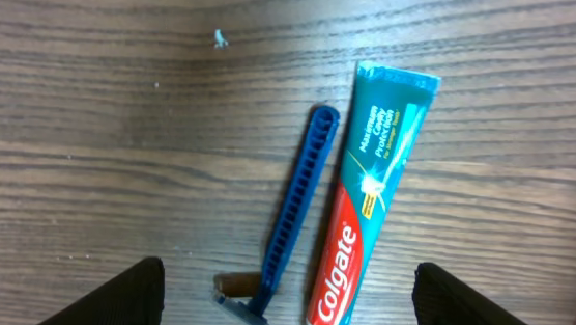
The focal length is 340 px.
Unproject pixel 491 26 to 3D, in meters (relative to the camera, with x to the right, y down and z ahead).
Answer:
(0.089, -0.059, 0.143)

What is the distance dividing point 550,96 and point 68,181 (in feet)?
0.748

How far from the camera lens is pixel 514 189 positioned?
0.537 feet

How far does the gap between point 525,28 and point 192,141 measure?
15.6 centimetres

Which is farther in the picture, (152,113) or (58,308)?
(58,308)

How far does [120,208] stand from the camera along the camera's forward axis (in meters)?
0.163

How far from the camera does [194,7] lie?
5.47 inches

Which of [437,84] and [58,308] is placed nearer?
[437,84]

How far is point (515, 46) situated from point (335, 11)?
0.082 m

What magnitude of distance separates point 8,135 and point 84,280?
7.9 centimetres

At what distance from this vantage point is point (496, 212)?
16.7 cm

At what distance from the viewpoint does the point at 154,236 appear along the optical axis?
16.7 cm

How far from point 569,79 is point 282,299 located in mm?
174

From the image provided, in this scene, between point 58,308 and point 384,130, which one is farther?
point 58,308

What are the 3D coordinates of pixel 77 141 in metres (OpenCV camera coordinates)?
(-0.096, -0.009, 0.153)

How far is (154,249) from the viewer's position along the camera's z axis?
16.9 centimetres

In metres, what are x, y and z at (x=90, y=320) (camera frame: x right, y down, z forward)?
(-0.037, 0.029, 0.063)

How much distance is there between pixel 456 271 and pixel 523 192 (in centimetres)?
5.2

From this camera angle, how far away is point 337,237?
15.7cm

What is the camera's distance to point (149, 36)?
14.2 cm

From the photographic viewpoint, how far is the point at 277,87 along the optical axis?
0.149m
